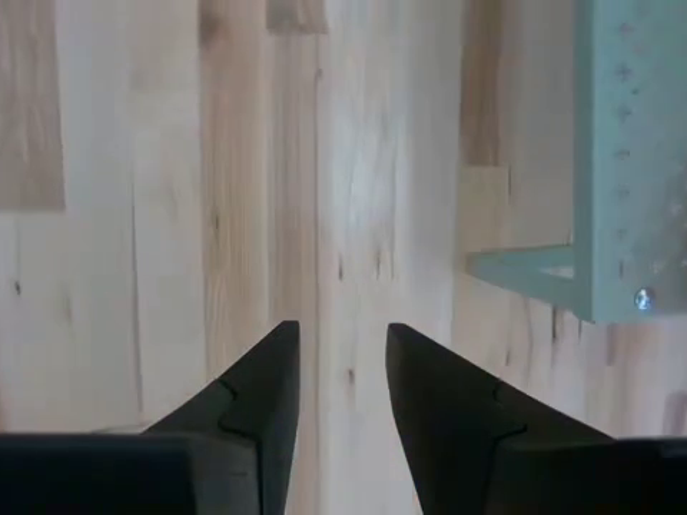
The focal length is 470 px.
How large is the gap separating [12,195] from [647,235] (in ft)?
1.148

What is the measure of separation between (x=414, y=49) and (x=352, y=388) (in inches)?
9.38

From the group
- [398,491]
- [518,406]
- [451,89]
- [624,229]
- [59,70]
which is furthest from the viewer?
[398,491]

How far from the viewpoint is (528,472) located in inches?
2.11

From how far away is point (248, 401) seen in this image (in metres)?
0.066

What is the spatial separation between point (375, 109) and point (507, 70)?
96 mm

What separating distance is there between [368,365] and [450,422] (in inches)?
10.57

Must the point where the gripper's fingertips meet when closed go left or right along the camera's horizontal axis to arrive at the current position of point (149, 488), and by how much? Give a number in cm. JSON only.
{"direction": "left", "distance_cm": 1.6}

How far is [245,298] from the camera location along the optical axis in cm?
31.4

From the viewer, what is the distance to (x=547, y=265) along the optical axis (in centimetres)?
35.1

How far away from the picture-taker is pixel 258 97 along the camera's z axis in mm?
301

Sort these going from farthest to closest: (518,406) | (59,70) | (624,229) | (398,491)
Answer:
(398,491) → (59,70) → (624,229) → (518,406)

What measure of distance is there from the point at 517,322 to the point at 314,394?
15.8cm

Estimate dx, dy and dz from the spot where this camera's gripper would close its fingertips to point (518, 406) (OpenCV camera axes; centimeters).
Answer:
(2.4, 0.2, -4.1)

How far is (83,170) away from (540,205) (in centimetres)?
31.4

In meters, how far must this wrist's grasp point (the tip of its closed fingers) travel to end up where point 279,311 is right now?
0.216

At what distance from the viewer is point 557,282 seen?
0.767 ft

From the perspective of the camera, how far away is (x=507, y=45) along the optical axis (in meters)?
0.327

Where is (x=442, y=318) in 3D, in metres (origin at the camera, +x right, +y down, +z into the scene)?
(0.071, 0.044, 0.342)

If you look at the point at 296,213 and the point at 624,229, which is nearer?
the point at 624,229

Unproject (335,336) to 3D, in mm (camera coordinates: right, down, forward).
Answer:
(-6, 56, 329)

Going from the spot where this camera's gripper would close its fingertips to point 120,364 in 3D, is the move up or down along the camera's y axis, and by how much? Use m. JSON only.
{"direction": "down", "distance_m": 0.054}

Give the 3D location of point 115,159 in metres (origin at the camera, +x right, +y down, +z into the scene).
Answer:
(-0.148, -0.064, 0.288)

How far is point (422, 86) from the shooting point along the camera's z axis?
1.048ft

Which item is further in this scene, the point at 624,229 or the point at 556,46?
the point at 556,46

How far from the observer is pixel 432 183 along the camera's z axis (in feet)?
1.079

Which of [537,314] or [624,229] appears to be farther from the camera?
[537,314]
